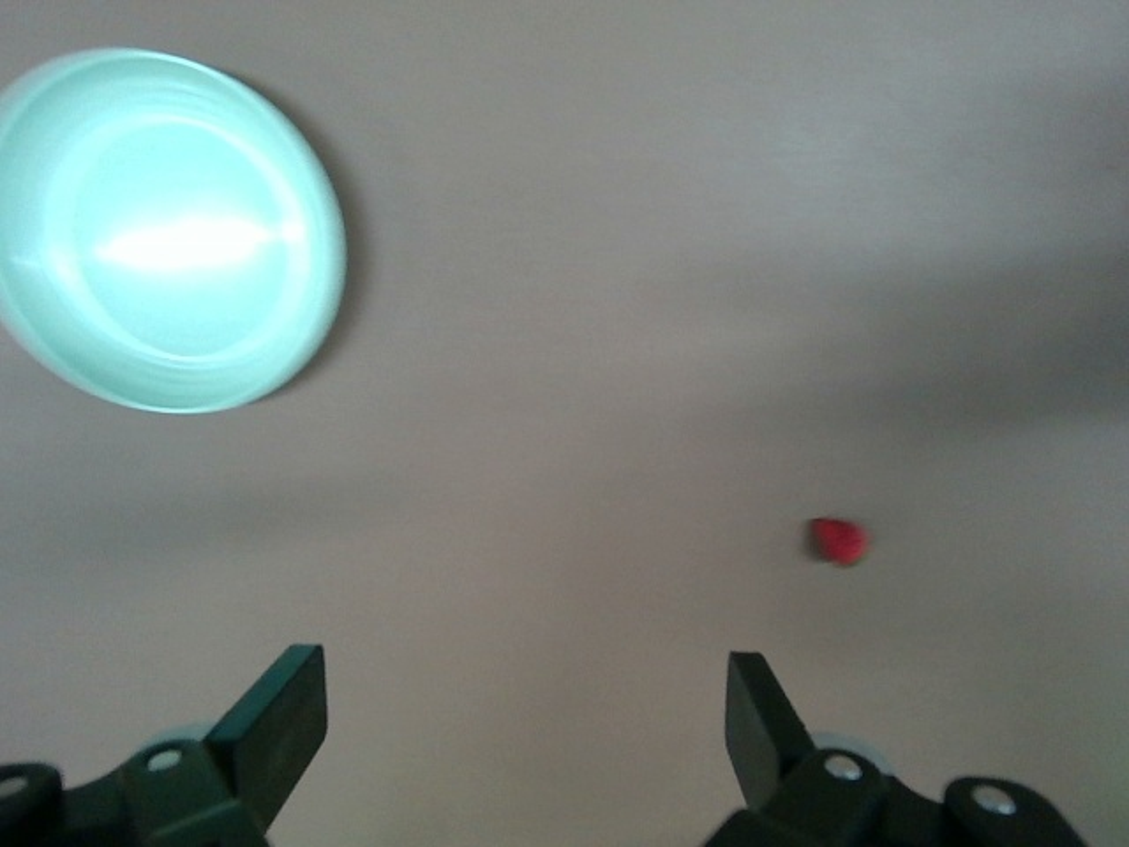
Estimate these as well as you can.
Suppose two grippers wait at opposite side edges of the image. Which one, right or left, has the shorter reach to the small red strawberry at [840, 542]?
(A) left
(B) right
Answer: B
Using clock directions with 12 straight ahead, is the small red strawberry at [840, 542] nearer 3 o'clock or 9 o'clock for someone in front of the camera facing it?
(A) 9 o'clock
(B) 3 o'clock
Answer: A
